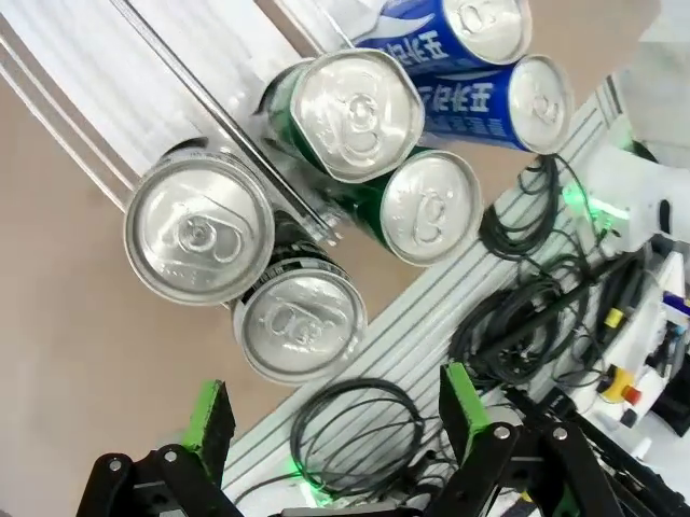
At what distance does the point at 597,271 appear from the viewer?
24.76 inches

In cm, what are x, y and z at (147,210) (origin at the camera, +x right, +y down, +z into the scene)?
(-6.7, -1.8, 12.1)

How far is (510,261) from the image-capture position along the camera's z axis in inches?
22.23

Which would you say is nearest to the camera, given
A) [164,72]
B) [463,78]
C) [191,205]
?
[191,205]

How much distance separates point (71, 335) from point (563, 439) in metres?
0.33

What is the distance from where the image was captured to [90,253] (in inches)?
9.68

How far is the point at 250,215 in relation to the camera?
0.428 feet

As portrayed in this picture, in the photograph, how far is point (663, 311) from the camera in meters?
0.68

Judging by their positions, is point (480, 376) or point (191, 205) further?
point (480, 376)

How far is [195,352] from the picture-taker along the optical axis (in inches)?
11.81

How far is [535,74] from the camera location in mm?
159

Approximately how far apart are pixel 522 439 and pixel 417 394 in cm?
53.0

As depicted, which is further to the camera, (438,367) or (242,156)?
(438,367)

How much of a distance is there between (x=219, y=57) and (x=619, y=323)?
0.89m

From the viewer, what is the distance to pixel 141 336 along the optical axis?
28.0 cm

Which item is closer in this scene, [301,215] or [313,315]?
[313,315]

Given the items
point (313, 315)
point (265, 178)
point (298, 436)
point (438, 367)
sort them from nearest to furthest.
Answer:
point (313, 315)
point (265, 178)
point (298, 436)
point (438, 367)

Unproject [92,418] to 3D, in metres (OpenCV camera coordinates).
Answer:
(-0.230, 0.143, 0.286)

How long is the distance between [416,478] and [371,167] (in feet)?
1.82

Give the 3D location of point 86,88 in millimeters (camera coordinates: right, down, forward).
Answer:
(-171, -116, 202)

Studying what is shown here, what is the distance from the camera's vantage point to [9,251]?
0.22 meters

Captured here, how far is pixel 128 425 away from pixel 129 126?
259mm

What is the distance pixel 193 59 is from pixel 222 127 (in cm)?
5.2
